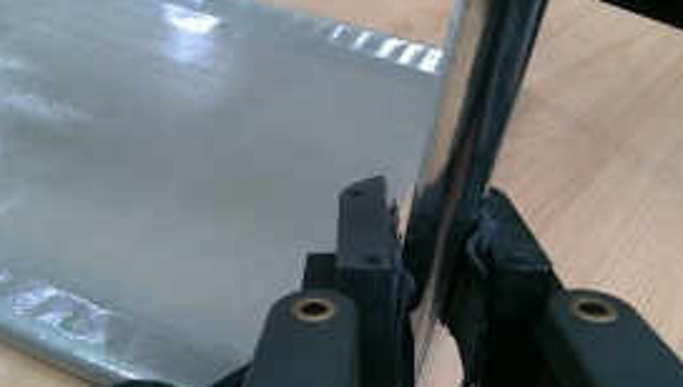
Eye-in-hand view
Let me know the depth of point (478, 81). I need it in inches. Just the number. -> 2.9
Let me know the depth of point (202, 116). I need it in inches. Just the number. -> 10.5
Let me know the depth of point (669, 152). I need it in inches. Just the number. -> 11.5
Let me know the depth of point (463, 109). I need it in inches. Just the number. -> 2.9
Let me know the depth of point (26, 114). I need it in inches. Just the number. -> 10.0
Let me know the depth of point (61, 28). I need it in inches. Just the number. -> 12.7
